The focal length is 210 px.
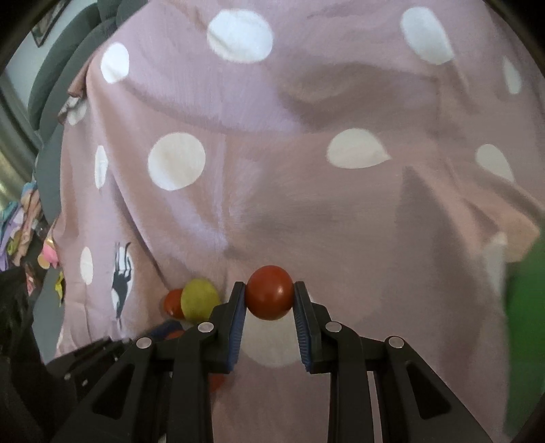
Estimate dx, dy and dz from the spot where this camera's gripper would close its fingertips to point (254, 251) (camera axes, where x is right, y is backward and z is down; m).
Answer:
(-0.017, -0.060, -0.020)

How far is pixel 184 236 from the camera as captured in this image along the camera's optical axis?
0.641ft

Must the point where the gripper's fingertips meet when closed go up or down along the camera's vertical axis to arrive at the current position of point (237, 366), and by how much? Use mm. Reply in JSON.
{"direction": "down", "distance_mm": 69}

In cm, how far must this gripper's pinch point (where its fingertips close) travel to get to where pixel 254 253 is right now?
6.5

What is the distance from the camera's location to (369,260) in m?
0.15

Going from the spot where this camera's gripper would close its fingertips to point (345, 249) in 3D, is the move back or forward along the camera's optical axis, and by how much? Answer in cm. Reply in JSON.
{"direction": "forward", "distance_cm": 3.2}

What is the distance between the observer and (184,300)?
0.16 m

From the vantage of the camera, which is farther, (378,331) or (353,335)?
(378,331)

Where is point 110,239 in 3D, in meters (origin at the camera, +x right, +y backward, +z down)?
(-0.218, -0.224, 0.008)

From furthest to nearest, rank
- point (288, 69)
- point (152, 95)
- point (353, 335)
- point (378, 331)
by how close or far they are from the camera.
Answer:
point (152, 95) > point (288, 69) > point (378, 331) > point (353, 335)

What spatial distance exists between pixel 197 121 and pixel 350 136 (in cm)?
17.3

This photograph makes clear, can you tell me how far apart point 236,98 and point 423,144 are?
21.7 centimetres

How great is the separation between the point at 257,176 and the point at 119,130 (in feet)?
0.62

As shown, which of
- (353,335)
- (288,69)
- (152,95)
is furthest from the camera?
(152,95)

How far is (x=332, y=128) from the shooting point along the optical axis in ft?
0.66

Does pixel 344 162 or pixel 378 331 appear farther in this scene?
pixel 344 162

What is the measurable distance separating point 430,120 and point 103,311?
0.52m

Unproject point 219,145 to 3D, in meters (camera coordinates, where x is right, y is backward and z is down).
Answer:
(-0.057, -0.212, -0.096)

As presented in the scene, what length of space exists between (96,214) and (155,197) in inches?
6.70

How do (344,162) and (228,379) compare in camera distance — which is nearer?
(228,379)

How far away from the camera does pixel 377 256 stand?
0.483ft

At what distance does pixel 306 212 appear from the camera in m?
0.18

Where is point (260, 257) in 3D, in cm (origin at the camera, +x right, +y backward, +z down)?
(-1.0, -18.6, 2.1)

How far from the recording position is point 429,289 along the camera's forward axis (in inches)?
4.48

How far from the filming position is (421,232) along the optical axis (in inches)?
5.13

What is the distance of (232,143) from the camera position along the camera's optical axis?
213mm

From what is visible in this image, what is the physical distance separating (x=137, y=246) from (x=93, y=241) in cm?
17.8
